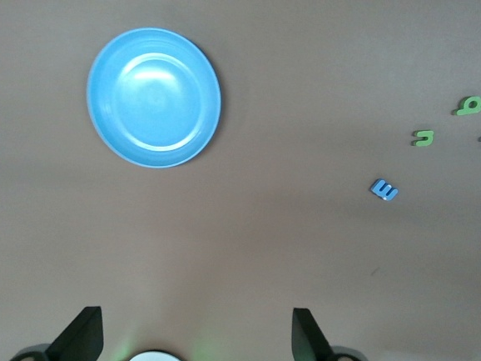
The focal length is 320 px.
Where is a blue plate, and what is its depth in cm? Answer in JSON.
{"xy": [153, 97], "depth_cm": 49.4}
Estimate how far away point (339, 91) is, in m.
0.478
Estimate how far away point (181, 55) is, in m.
0.467
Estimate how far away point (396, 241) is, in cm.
55.5
